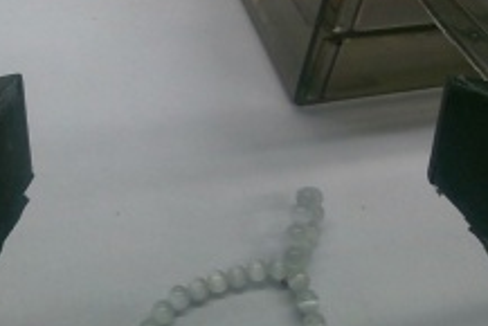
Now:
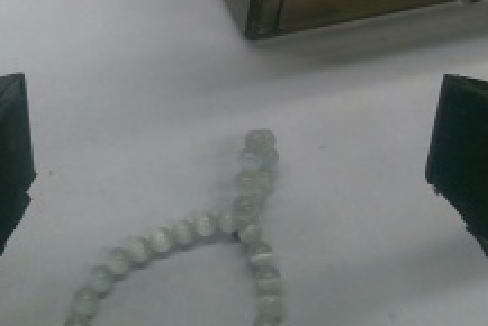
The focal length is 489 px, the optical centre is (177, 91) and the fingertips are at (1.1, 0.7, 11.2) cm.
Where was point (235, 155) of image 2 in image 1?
[286, 209]
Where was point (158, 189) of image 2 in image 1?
[214, 235]
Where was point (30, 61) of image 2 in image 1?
[99, 111]
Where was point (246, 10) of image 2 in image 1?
[296, 78]
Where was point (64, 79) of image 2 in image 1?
[129, 130]
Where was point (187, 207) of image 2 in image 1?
[241, 255]
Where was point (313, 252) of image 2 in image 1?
[357, 304]
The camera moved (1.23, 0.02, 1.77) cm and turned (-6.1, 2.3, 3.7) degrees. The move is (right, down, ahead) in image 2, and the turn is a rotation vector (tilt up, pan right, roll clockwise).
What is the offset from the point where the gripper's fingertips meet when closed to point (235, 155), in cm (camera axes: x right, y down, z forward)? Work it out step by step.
In image 1: (286, 209)
Lens distortion: small
Without the rotation = (286, 209) rotated by (6.1, -2.3, -3.7) degrees = (269, 148)
Disparity in x = 269 - 235 = 34 px
Pixels from centre = 269 - 177 = 92 px
Depth = (focal length × move right - pixels from centre × move ahead) / disparity = (489 × 1.23 - 92 × 1.77) / 34 = (601.47 - 162.84) / 34 = 438.63 / 34 = 12.9 cm
Right of the camera = (x - centre x) × depth / focal length = (235 - 177) × 12.9 / 489 = 1.5 cm
Down from the camera = (y - centre y) × depth / focal length = (155 - 91) × 12.9 / 489 = 1.7 cm
From the fingertips = (right, down, depth) - fingertips = (1.5, 1.7, 12.9) - (1.1, 0.7, 11.2) = (0.4, 1.0, 1.7) cm
Would closing now pinch that exact spot? maybe
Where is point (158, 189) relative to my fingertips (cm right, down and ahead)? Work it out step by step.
In image 1: (214, 235)
Lens distortion: small
Without the rotation = (214, 235) rotated by (6.1, -2.3, -3.7) degrees = (201, 178)
Disparity in x = 201 - 158 = 43 px
Pixels from centre = 201 - 177 = 24 px
Depth = (focal length × move right - pixels from centre × move ahead) / disparity = (489 × 1.23 - 24 × 1.77) / 43 = (601.47 - 42.48) / 43 = 558.99 / 43 = 13.0 cm
Right of the camera = (x - centre x) × depth / focal length = (158 - 177) × 13.0 / 489 = -0.5 cm
Down from the camera = (y - centre y) × depth / focal length = (189 - 91) × 13.0 / 489 = 2.6 cm
From the fingertips = (right, down, depth) - fingertips = (-0.5, 2.6, 13.0) - (1.1, 0.7, 11.2) = (-1.6, 1.9, 1.8) cm
Would closing now pinch that exact spot? no
